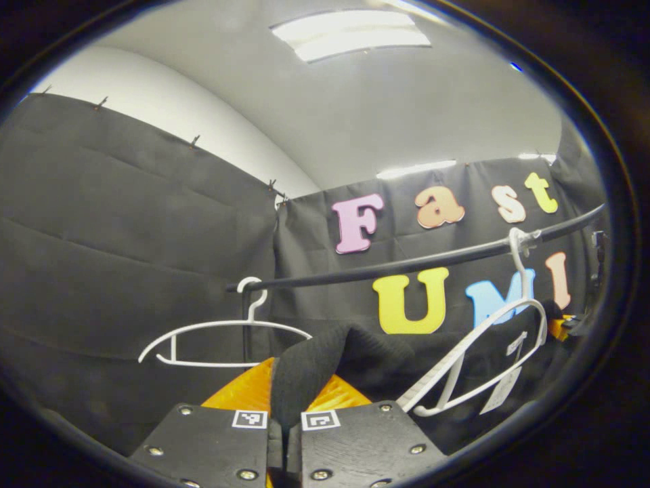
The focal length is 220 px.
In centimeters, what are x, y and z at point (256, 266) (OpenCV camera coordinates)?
(-35.5, 13.5, 107.6)

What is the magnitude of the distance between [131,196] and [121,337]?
579 mm

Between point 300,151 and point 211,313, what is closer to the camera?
point 211,313

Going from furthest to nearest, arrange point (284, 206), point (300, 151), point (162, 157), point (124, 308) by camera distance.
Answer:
point (300, 151)
point (284, 206)
point (162, 157)
point (124, 308)

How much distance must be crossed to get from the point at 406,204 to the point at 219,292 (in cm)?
103.1

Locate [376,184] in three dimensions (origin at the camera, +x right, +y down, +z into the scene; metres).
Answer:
(0.320, -0.401, 1.243)

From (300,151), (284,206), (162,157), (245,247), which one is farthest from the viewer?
(300,151)

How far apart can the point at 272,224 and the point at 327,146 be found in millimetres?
1755

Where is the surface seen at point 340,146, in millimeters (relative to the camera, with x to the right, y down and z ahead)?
(244, -1405, 2504)

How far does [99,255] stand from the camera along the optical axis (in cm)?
38.5

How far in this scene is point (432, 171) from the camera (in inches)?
42.61

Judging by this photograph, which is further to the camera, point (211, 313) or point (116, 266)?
point (211, 313)

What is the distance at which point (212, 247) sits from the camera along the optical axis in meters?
0.859

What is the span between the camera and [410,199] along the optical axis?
108.3cm

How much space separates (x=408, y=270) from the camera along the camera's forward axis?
27.2 centimetres

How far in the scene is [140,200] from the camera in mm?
575

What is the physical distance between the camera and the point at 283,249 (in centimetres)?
125.3

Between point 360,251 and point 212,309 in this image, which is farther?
point 360,251

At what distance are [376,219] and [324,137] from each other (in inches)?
71.46

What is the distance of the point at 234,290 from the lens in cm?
39.2

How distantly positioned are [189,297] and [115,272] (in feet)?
1.003

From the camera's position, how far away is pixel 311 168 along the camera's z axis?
9.490ft

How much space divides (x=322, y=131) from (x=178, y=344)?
2.622 meters
